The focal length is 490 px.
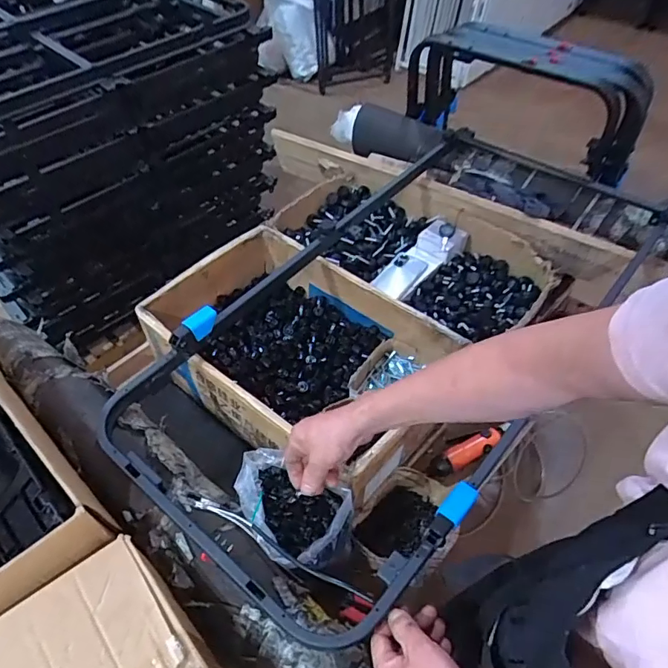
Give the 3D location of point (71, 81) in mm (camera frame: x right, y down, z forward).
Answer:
(-693, -653, 1330)

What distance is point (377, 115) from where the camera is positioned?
1.32 meters

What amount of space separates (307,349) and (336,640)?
57.3 centimetres

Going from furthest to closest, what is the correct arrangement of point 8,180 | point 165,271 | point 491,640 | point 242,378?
point 165,271 > point 8,180 > point 242,378 > point 491,640

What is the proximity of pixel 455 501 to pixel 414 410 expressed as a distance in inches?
5.15

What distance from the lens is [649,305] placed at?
400mm

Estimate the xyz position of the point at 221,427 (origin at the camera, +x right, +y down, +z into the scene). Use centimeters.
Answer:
(-23.4, 19.5, 97.6)

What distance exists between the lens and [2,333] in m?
0.83

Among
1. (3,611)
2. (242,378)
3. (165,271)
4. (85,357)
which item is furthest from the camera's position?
(165,271)

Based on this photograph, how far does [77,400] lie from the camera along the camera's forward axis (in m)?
0.74

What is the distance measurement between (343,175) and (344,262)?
0.816ft

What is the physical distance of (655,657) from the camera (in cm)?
29.1

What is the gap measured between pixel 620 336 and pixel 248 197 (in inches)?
74.14

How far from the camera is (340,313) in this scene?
1.03 metres

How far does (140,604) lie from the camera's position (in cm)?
51.0

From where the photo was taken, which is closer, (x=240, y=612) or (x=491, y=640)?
(x=491, y=640)

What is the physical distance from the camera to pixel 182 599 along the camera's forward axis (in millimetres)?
565

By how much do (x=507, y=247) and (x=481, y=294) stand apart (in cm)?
11.2

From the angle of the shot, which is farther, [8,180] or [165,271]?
[165,271]

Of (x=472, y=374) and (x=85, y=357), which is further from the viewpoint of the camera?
(x=85, y=357)

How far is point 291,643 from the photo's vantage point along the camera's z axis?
52.5cm

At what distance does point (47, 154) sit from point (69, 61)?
35.5 cm

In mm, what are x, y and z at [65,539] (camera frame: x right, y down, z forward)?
(-319, 243, 536)
